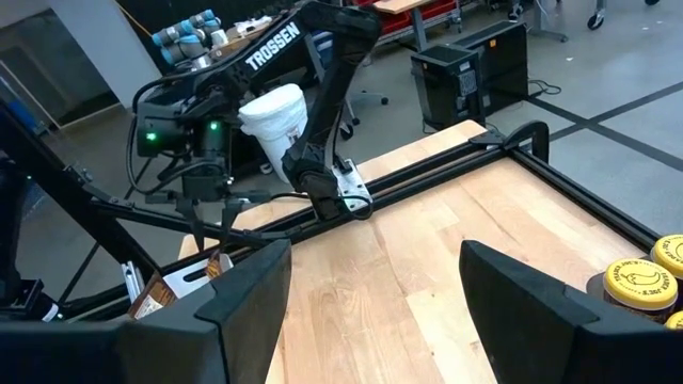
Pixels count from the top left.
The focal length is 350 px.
> Work out how far the yellow lid at (641, 284) is from the camera's viewpoint. Spell it out.
Thirty centimetres.
> Which side of the fingers is the yellow lid at (641, 284) on, and how far over? Spell it out.
Right twenty-five centimetres.
